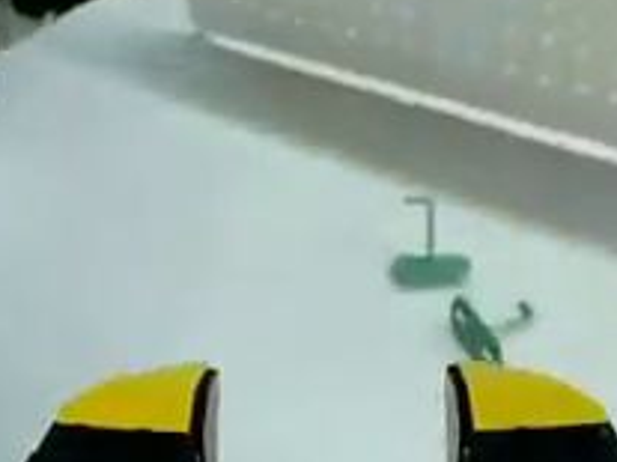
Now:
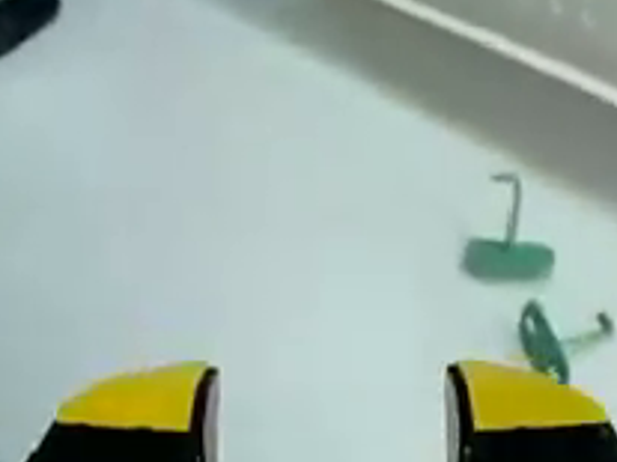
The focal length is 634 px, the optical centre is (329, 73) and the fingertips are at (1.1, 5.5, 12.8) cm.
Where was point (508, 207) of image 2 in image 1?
[424, 225]
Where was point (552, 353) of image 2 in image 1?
[484, 338]
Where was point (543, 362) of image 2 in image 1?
[476, 346]
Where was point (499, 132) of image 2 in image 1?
[404, 166]
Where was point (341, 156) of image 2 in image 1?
[266, 202]
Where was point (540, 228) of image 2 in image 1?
[454, 240]
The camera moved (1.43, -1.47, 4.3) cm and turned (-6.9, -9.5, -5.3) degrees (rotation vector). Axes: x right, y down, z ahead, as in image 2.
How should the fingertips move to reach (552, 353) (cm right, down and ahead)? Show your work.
Match in image 1: (484, 338)
Lens distortion: too large to triangulate
Depth by eye ≈ 22.5 cm
Right of the camera ≈ 8.9 cm
Down from the camera ≈ 11.2 cm
From the fingertips = (right, down, depth) - fingertips = (8.9, 11.2, 22.5) - (1.1, 5.5, 12.8) = (7.8, 5.7, 9.7) cm
Would the fingertips close on that exact spot? no
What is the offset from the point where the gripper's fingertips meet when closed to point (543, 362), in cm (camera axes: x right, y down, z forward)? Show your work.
Match in image 1: (476, 346)
Lens distortion: too large to triangulate
Depth by eye ≈ 23.0 cm
Right of the camera ≈ 8.8 cm
Down from the camera ≈ 11.8 cm
From the fingertips = (right, down, depth) - fingertips = (8.8, 11.8, 23.0) - (1.1, 5.5, 12.8) = (7.7, 6.3, 10.2) cm
Would the fingertips close on that exact spot? no
